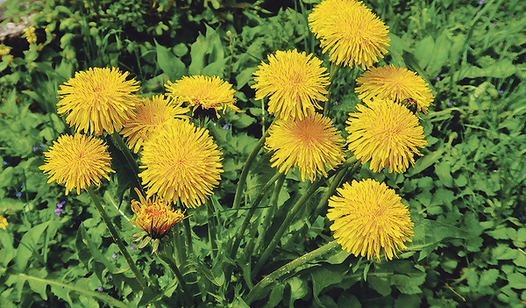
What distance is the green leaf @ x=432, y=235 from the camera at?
Approximately 24.0 centimeters.
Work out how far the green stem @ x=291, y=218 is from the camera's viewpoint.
About 21.7 centimeters from the camera.
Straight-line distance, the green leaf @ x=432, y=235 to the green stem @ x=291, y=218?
About 8.8 centimeters.
